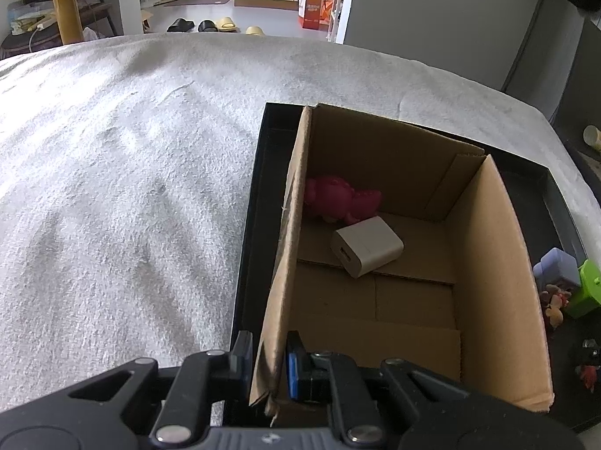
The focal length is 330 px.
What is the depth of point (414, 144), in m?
0.223
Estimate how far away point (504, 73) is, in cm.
122.7
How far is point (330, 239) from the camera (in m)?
0.267
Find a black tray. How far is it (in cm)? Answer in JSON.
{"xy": [543, 216], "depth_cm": 33.6}
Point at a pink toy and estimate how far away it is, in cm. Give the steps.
Location: (329, 196)
Edges: (334, 221), (346, 181)
Span in the image = sqrt((346 - 334)^2 + (221 - 181)^2) = 42 px
Physical span: about 3.4 cm
Depth = focal length * physical span / span in the image = 330 * 3.4 / 42 = 26.7 cm
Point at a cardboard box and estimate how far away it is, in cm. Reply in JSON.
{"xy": [455, 307], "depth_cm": 24.5}
